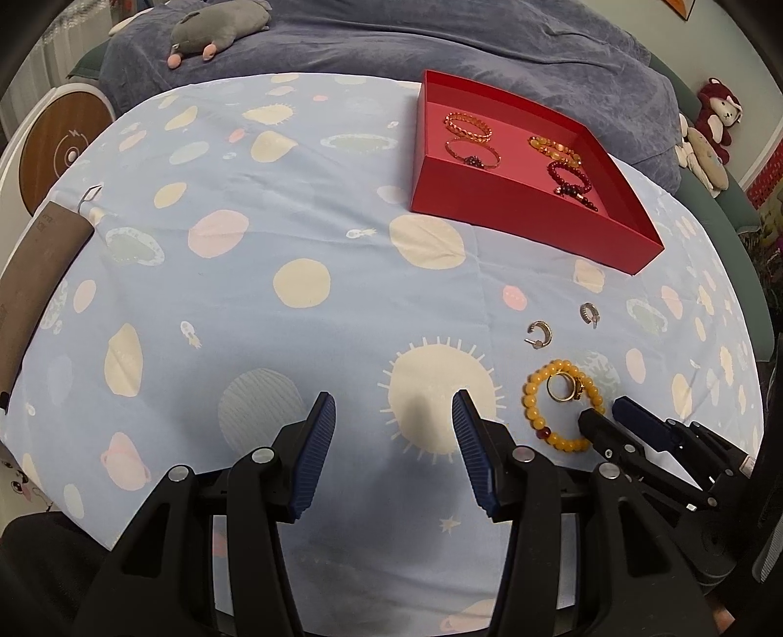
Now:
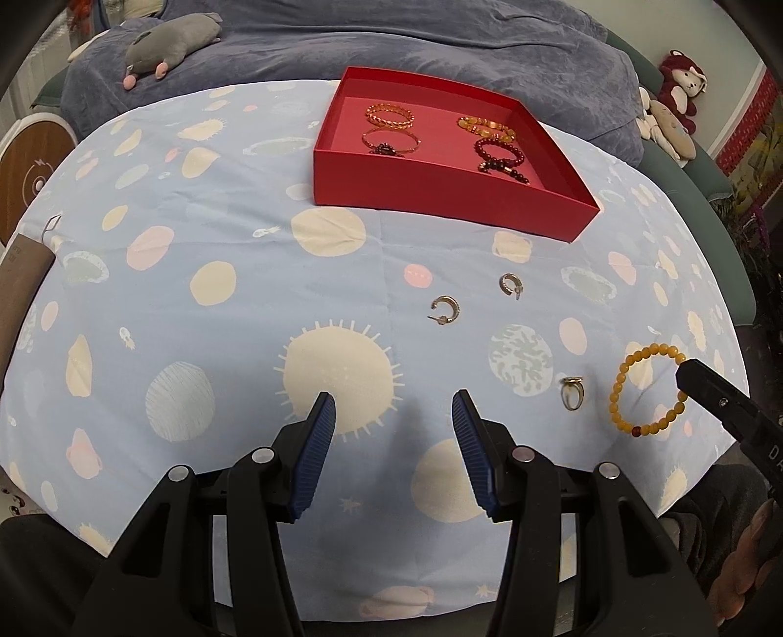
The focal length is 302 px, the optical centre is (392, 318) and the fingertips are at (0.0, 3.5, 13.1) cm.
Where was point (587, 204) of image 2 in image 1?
[653, 241]
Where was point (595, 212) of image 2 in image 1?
[659, 249]
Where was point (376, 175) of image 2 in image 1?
[473, 189]
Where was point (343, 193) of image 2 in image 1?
[441, 203]
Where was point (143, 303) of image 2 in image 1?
[210, 295]
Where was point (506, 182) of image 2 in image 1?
[582, 209]
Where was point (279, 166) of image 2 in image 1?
[365, 164]
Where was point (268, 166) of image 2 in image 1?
[353, 162]
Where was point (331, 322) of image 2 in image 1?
[438, 339]
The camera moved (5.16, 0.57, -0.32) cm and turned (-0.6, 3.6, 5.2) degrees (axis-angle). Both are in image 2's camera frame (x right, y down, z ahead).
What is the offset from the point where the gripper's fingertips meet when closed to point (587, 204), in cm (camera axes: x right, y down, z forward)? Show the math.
In image 1: (653, 241)
Lens distortion: too large to triangulate
Estimated depth ~ 22.2 cm
Right of the camera ~ 18.1 cm
Down from the camera ~ -10.5 cm
Offset = (right, down, depth) - fingertips = (18.1, -10.5, 22.2) - (0.0, 3.5, 13.1) = (18.1, -14.0, 9.1) cm
Between the fingers? no
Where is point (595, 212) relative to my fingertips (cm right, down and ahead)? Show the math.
In image 1: (659, 249)
Lens distortion: too large to triangulate
Estimated depth ~ 21.1 cm
Right of the camera ~ 18.0 cm
Down from the camera ~ -9.4 cm
Offset = (right, down, depth) - fingertips = (18.0, -9.4, 21.1) - (0.0, 3.5, 13.1) = (18.0, -12.9, 8.0) cm
Between the fingers? no
